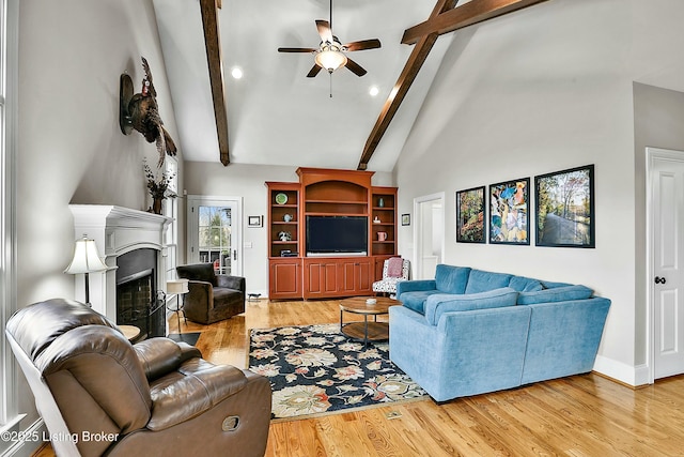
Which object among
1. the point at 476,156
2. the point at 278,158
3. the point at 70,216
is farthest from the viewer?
the point at 278,158

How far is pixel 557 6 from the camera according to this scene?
3338mm

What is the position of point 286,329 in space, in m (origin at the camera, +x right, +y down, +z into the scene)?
(-0.75, 1.37, 4.48)

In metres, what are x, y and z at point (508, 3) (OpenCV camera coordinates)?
(1.67, -2.26, 3.32)

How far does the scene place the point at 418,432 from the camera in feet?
7.18

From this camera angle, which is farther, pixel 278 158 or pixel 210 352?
pixel 278 158

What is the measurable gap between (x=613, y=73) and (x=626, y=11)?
1.58ft

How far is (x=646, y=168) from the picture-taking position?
2895 millimetres

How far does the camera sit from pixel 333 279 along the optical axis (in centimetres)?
662

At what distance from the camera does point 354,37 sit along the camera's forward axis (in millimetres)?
4871

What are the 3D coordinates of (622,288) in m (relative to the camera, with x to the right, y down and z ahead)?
(2.49, 0.53, 2.92)

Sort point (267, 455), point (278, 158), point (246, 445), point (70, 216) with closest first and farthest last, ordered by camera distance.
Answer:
point (246, 445) < point (267, 455) < point (70, 216) < point (278, 158)

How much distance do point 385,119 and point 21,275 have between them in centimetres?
532

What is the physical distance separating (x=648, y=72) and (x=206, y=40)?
4588 mm

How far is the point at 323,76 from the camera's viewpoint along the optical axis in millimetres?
5336

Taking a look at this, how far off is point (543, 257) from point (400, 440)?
266 centimetres

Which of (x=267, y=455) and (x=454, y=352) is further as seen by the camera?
(x=454, y=352)

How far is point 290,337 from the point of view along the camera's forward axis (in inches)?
162

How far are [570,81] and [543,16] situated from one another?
30.9 inches

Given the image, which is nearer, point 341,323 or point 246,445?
point 246,445

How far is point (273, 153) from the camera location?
657 centimetres

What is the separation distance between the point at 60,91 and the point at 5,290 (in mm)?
1363

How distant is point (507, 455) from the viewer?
1967 millimetres
